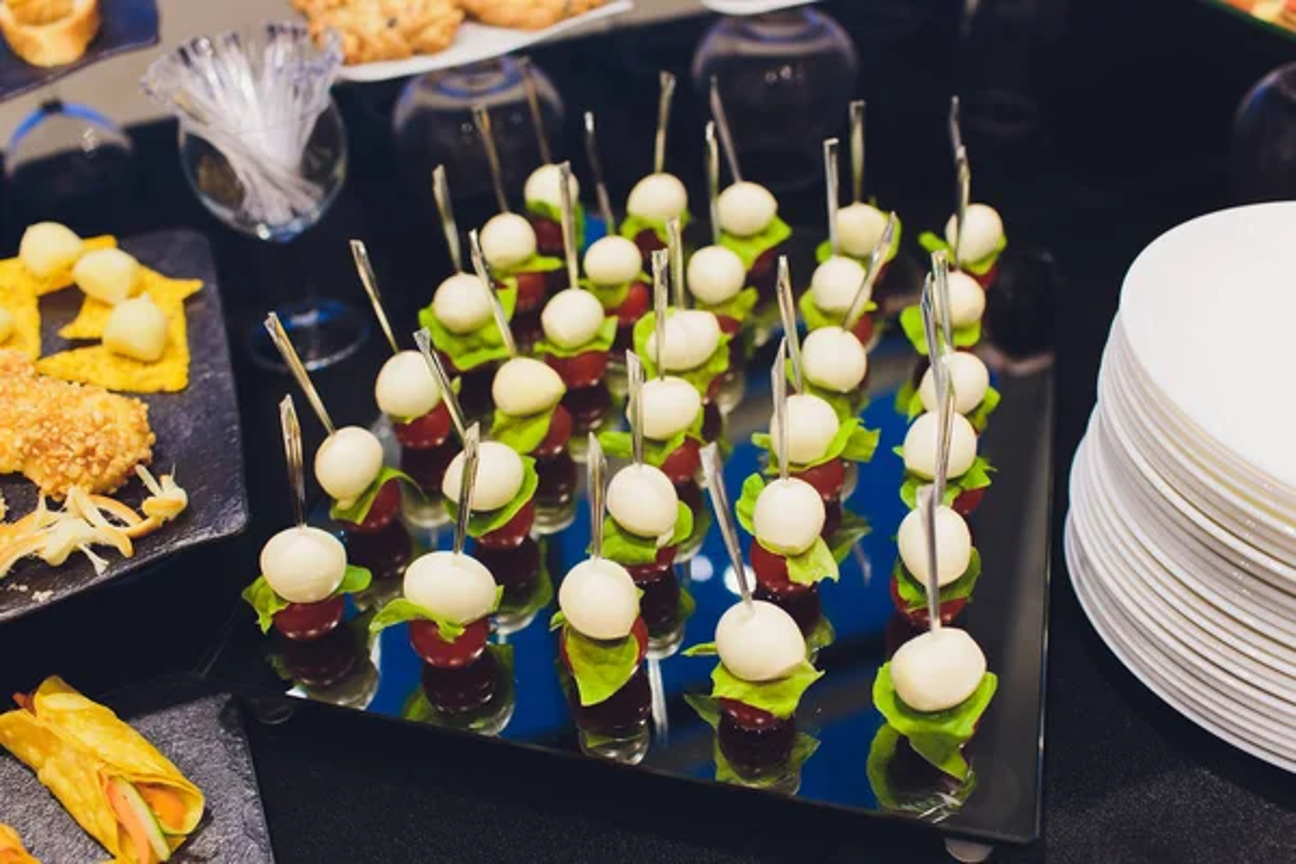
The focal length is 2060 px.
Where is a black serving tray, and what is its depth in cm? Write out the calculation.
Position in the image: (843, 605)
Edges: (214, 677), (1044, 592)
Size in the image = sqrt((1044 - 214)^2 + (677 - 592)^2) = 834 px
True size ≈ 29.0 cm
Depth = focal length * true size / size in the image = 2060 * 29.0 / 834 = 71.6 cm
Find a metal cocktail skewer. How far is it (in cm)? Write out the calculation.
Position in the image: (724, 517)
Edges: (707, 446), (750, 608)
Size in the image = sqrt((750 - 707)^2 + (608 - 446)^2) = 168 px
True size ≈ 5.3 cm
Depth = focal length * true size / size in the image = 2060 * 5.3 / 168 = 65.0 cm
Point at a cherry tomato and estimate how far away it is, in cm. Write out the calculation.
Position in the image: (448, 649)
Edges: (411, 644), (484, 642)
Size in the image = sqrt((484 - 411)^2 + (644 - 642)^2) = 73 px
True size ≈ 2.5 cm
Depth = focal length * true size / size in the image = 2060 * 2.5 / 73 = 70.5 cm
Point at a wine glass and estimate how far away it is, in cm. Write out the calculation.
Position in the image: (264, 158)
Edges: (230, 33), (325, 366)
Size in the image = sqrt((325 - 230)^2 + (366 - 33)^2) = 346 px
True size ≈ 15.0 cm
Depth = focal length * true size / size in the image = 2060 * 15.0 / 346 = 89.3 cm
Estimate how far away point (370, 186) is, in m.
1.034
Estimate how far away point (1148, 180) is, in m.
0.982
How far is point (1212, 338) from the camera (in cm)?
70.3
